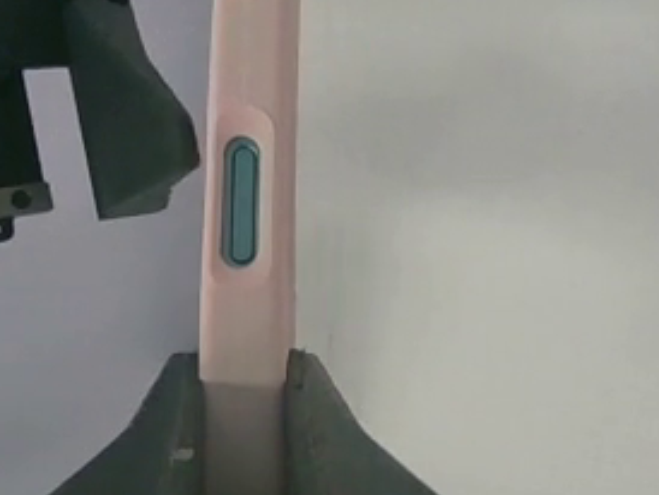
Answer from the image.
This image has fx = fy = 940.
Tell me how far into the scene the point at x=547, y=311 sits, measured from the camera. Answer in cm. Looks like 42 cm.
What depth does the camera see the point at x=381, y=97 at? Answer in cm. 54 cm or so.
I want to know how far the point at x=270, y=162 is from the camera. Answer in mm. Around 132 mm.
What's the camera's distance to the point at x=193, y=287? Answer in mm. It's 860 mm away.
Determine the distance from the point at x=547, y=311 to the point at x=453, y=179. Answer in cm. My estimate is 9 cm.
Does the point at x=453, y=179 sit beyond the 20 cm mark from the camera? yes
